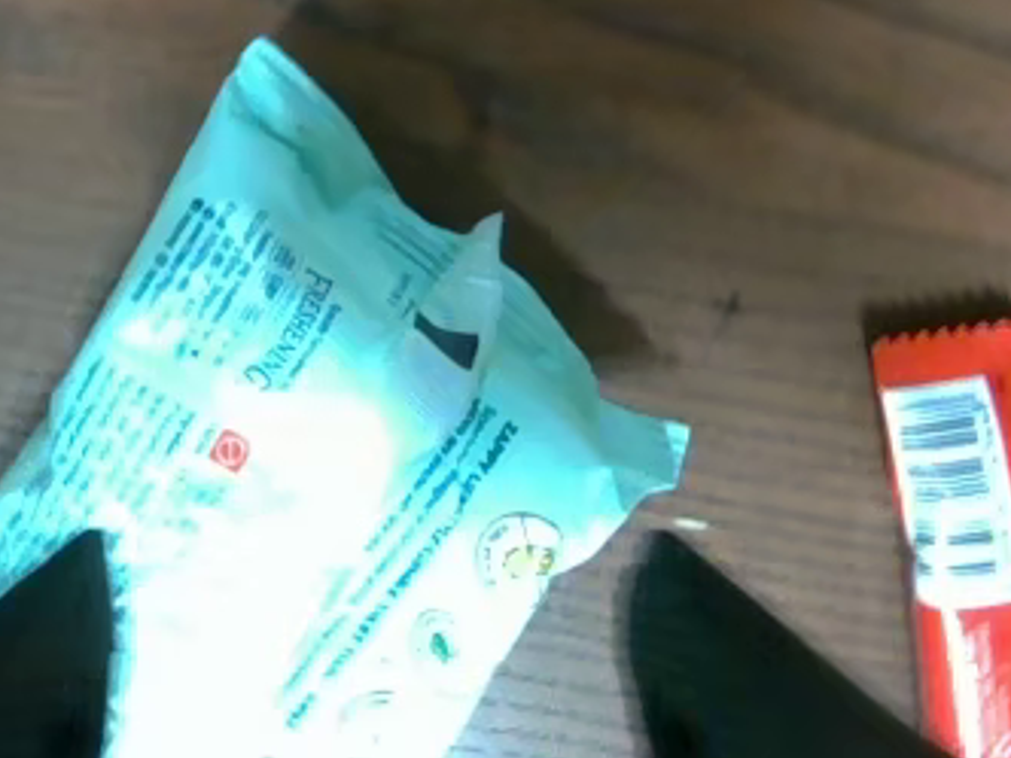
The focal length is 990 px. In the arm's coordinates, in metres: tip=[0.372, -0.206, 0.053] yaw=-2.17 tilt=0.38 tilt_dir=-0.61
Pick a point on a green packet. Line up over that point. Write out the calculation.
Green packet: pixel (333, 436)
Spot straight below the gripper: (352, 471)
Error right in the picture ≈ -0.003 m
Error up in the picture ≈ 0.004 m
Picture right, in the arm's axes = (cos(yaw), sin(yaw)) = (cos(-2.17), sin(-2.17)) = (-0.564, -0.826)
Picture up, in the arm's axes = (-sin(yaw), cos(yaw)) = (0.826, -0.564)
Move = error right × picture right + error up × picture up = -0.003 × (-0.564, -0.826) + 0.004 × (0.826, -0.564) = (0.005, 0.000) m
Target = tip + move = (0.372, -0.206) + (0.005, 0.000) = (0.377, -0.206) m
Length of the move = √(0.005² + 0.000²) = 0.005 m
Already lined up (within 0.02 m)? 0.005 < 0.02, so yes
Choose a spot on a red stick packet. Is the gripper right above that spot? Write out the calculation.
Red stick packet: pixel (982, 427)
Spot straight below the gripper: (352, 471)
Error right in the picture ≈ 0.092 m
Error up in the picture ≈ 0.004 m
Picture right, in the arm's axes = (cos(yaw), sin(yaw)) = (cos(-2.17), sin(-2.17)) = (-0.564, -0.826)
Picture up, in the arm's axes = (-sin(yaw), cos(yaw)) = (0.826, -0.564)
Move = error right × picture right + error up × picture up = 0.092 × (-0.564, -0.826) + 0.004 × (0.826, -0.564) = (-0.049, -0.078) m
Target = tip + move = (0.372, -0.206) + (-0.049, -0.078) = (0.323, -0.284) m
Length of the move = √((-0.049)² + (-0.078)²) = 0.092 m
Lined up (within 0.02 m)? 0.092 ≥ 0.02, so no
